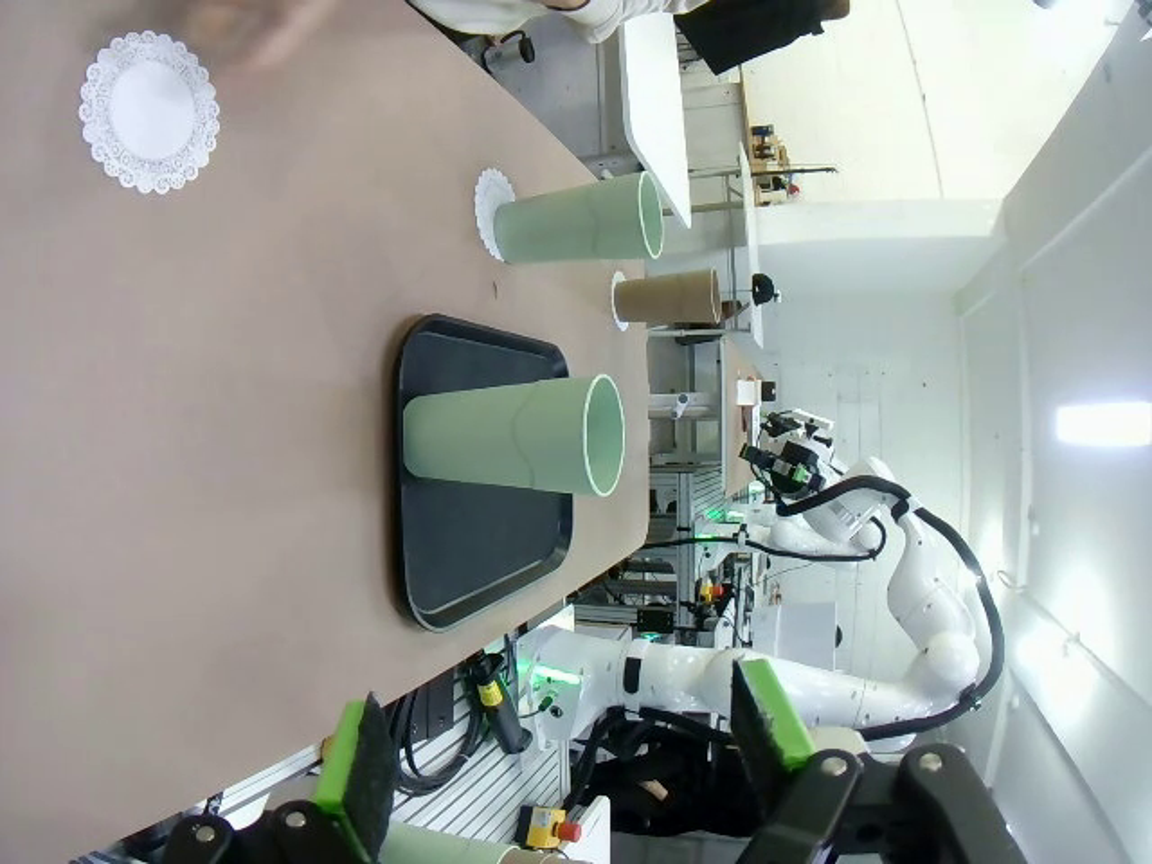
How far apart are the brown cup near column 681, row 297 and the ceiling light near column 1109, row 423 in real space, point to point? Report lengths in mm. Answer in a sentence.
The brown cup near column 681, row 297 and the ceiling light near column 1109, row 423 are 2405 mm apart.
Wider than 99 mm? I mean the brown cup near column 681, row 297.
no
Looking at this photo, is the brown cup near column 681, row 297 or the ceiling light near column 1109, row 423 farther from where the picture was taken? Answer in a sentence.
Given the brown cup near column 681, row 297 and the ceiling light near column 1109, row 423, the farther one from the lens is the ceiling light.
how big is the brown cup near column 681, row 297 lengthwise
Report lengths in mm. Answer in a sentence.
A ruler laid along the brown cup near column 681, row 297 would read about 164 mm.
